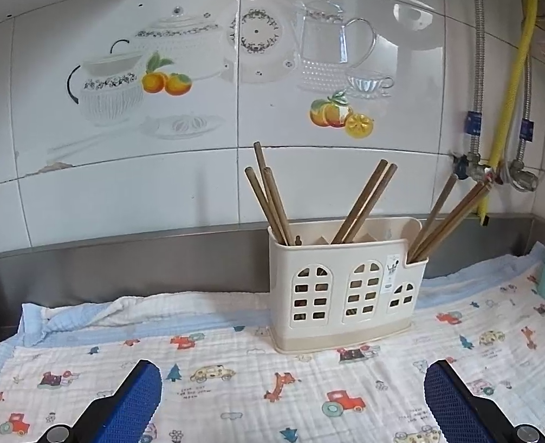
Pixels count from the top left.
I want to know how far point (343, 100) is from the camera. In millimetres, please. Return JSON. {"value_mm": 449}
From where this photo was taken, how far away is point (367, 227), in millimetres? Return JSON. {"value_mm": 405}
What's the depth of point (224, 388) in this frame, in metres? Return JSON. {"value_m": 0.319}
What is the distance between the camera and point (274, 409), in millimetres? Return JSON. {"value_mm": 292}
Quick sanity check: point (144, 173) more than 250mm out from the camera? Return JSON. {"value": true}
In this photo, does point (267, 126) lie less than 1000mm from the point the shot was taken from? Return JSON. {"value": true}
